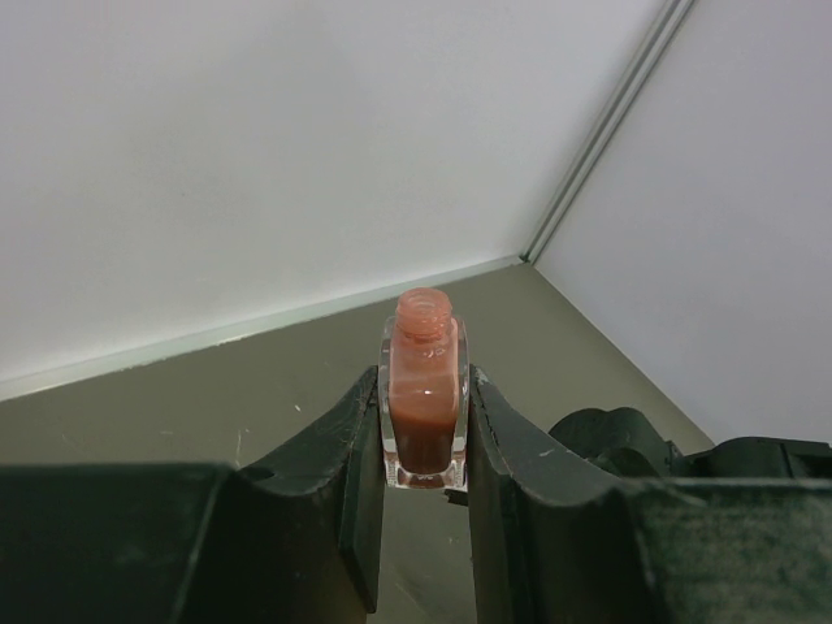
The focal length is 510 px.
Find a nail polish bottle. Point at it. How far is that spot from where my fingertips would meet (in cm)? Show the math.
Where the fingertips would meet: at (425, 378), depth ≈ 14.9 cm
Nail polish bottle: at (423, 367), depth ≈ 11.3 cm
Forward = object depth − fingertip depth = 11.3 − 14.9 = -3.6 cm
Right of the fingertips ≈ -0.1 cm
Down from the fingertips ≈ -0.7 cm
Total distance = √(forward² + right² + down²) = √((-3.6)² + (-0.1)² + (-0.7)²) = 3.7 cm
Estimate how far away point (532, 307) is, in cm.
87.6
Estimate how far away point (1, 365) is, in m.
0.490
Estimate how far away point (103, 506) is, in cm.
3.3
